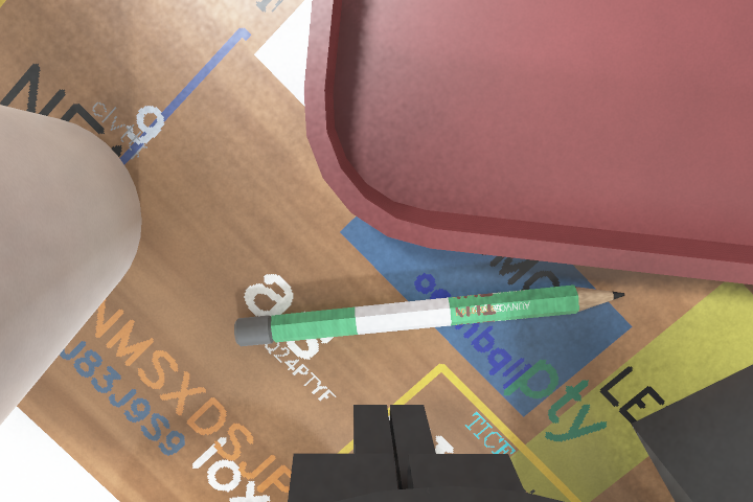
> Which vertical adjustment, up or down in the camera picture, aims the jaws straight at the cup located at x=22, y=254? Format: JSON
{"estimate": "up"}
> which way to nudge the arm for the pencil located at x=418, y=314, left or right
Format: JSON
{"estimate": "right"}
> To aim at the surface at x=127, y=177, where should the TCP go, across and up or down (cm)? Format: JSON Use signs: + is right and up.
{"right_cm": -7.8, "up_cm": 4.3}
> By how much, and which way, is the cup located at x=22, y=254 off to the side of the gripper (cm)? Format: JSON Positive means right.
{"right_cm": -7.0}
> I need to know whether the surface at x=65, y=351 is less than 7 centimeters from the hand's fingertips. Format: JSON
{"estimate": false}
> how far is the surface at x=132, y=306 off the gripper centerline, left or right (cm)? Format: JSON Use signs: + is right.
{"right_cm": -8.0}
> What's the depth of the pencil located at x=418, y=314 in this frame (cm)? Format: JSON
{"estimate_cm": 21.9}
